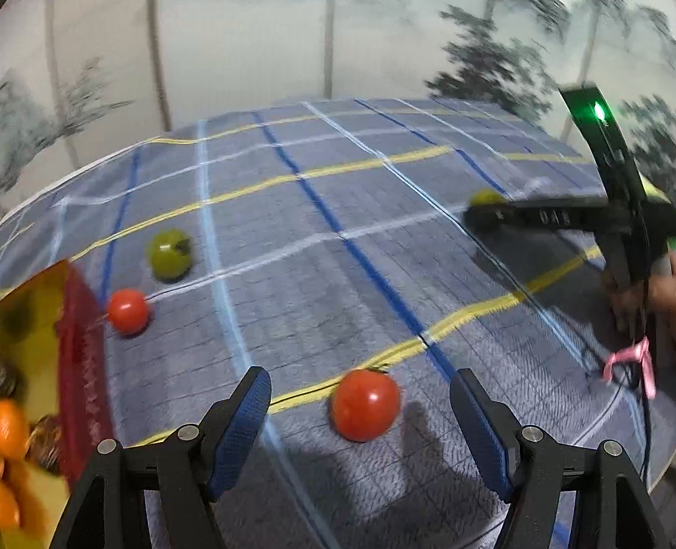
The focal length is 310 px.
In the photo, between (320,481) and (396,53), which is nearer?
(320,481)

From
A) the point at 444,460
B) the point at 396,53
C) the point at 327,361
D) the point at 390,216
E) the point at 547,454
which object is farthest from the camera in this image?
the point at 396,53

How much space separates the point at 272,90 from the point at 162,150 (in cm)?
53.3

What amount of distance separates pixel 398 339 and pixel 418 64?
0.942m

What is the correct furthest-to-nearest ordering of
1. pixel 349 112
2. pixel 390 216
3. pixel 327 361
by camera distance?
pixel 349 112 > pixel 390 216 > pixel 327 361

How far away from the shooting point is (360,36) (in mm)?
698

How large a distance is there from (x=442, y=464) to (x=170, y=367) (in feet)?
0.531

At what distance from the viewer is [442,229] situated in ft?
0.822

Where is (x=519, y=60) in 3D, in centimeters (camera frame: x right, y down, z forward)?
(60.8, -76.0, 71.9)

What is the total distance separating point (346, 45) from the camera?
716 mm

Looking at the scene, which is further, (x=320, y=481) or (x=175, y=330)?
(x=175, y=330)

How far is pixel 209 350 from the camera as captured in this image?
16.9 centimetres

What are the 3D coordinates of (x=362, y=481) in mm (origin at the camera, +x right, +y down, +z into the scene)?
(10, 97, 118)

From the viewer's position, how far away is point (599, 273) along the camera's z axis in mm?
217

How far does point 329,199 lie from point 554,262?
0.219m

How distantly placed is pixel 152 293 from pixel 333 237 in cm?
14.9

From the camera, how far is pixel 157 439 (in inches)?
5.00

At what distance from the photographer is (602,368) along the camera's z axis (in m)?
0.149

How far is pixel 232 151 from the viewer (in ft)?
1.222

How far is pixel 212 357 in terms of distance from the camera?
166 millimetres

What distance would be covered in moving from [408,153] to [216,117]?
345 millimetres

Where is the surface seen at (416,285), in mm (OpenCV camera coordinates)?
(54, 7, 205)

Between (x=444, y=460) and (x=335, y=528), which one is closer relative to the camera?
(x=335, y=528)
